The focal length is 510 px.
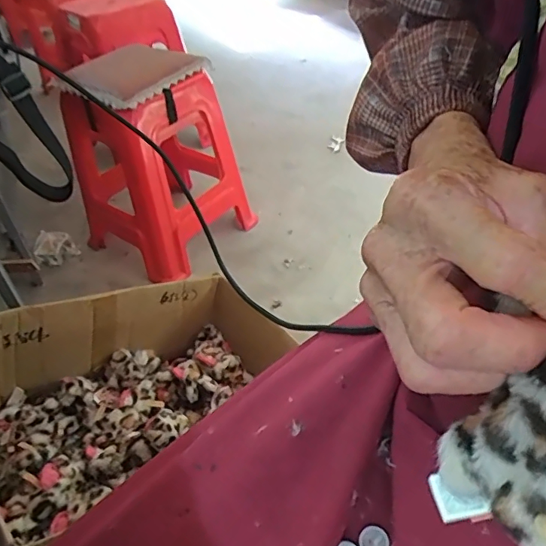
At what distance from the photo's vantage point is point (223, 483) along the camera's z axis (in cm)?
30.4

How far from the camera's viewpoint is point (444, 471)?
0.190 m

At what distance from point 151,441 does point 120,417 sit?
0.099 meters

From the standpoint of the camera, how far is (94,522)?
1.026 feet

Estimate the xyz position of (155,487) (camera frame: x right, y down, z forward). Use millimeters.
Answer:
(-73, 132, 314)

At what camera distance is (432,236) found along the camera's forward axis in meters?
0.172

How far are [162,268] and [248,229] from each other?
31.4 cm

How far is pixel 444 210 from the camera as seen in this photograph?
0.548 feet

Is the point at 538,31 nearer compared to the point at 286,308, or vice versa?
the point at 538,31

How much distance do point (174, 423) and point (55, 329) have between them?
10.38 inches

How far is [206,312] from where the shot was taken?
104.1 centimetres

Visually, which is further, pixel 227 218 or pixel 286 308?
pixel 227 218

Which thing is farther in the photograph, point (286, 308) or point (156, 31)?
point (156, 31)

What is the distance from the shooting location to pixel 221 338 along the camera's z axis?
3.403 ft

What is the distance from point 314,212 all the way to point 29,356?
3.099 ft

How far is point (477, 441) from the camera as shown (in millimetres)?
179

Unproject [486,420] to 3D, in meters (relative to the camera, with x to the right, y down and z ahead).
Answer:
(0.074, 0.051, 0.176)

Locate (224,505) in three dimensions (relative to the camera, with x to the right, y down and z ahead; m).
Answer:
(-0.028, 0.135, 0.297)

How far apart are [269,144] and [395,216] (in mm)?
1804

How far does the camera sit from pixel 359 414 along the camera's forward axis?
30.4 centimetres

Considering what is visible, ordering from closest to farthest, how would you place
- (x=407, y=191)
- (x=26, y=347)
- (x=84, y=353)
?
(x=407, y=191) < (x=26, y=347) < (x=84, y=353)

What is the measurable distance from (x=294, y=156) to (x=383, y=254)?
67.27 inches

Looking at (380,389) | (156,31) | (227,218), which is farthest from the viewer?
(156,31)
